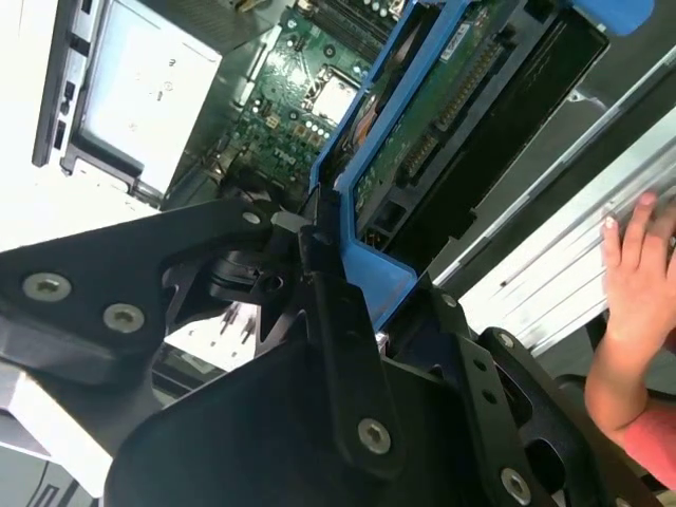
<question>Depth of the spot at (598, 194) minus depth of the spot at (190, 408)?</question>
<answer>41.3 centimetres</answer>
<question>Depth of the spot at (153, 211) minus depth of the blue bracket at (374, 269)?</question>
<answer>22.6 centimetres</answer>
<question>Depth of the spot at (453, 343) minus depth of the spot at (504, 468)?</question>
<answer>3.0 centimetres</answer>
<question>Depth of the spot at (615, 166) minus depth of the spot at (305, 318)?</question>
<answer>36.5 centimetres</answer>
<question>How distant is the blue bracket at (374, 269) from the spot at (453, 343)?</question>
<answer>3.3 centimetres</answer>
